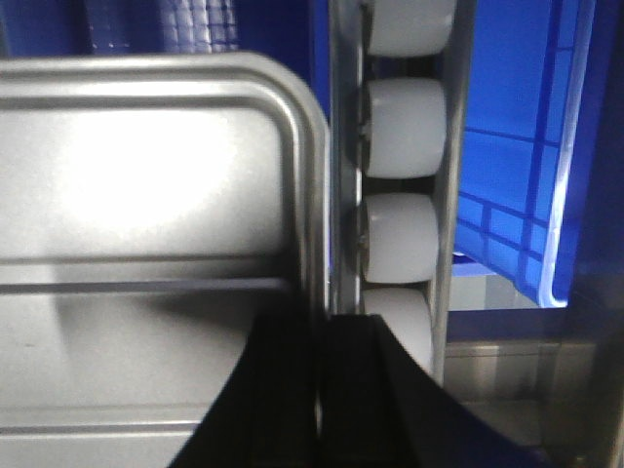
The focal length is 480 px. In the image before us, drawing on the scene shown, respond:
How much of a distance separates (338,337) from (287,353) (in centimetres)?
1.2

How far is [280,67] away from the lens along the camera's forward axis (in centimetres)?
10.0

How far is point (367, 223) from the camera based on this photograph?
155mm

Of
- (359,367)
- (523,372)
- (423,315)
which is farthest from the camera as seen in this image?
(523,372)

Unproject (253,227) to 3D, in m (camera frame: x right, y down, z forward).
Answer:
(-0.014, 0.003, 0.117)

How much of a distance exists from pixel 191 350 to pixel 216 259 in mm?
29

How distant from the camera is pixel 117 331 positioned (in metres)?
0.131

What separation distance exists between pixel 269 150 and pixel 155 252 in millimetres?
39

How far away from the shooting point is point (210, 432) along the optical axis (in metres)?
0.073

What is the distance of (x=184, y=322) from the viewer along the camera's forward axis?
12.8 cm

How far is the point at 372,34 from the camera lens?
137 mm

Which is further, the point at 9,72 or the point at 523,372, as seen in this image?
the point at 523,372

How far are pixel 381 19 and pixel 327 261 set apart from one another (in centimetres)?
7.0

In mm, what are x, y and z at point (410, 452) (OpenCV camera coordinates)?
(13, 32, 65)

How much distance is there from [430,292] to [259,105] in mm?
99

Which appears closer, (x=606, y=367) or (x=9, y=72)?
(x=9, y=72)

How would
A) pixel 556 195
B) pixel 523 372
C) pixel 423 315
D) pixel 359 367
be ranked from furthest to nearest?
pixel 556 195
pixel 523 372
pixel 423 315
pixel 359 367

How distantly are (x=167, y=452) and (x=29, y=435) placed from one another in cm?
4.0

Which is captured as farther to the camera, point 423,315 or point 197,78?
point 423,315

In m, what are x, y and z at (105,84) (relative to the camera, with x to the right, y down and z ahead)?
(-0.043, -0.028, 0.102)

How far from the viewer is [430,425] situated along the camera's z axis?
71mm

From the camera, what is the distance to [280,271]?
11.8 cm

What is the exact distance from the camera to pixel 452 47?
0.484 feet
